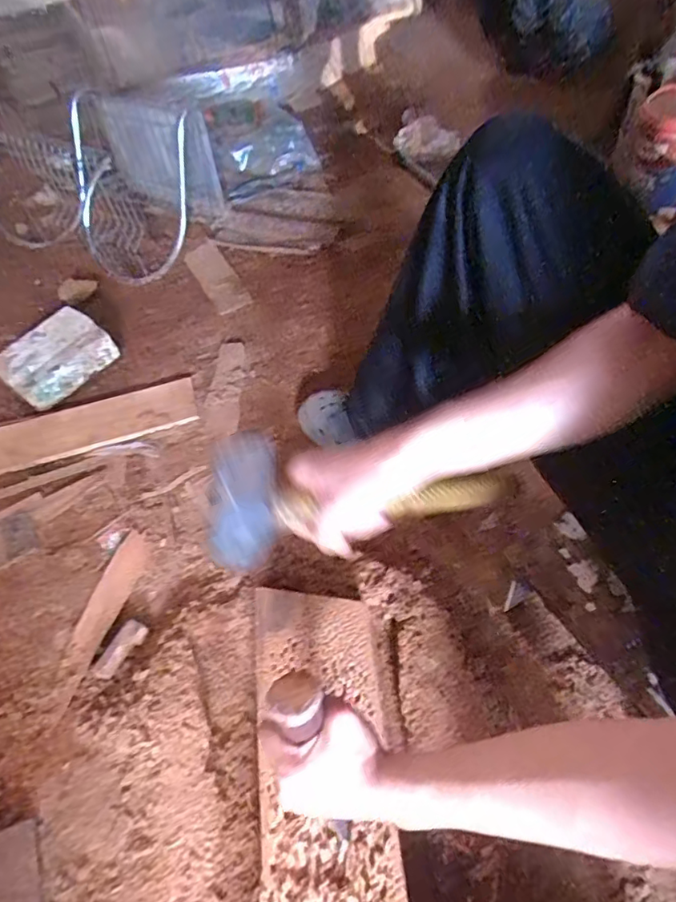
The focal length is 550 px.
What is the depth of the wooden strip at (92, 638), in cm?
69.3
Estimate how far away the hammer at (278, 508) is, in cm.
44.6
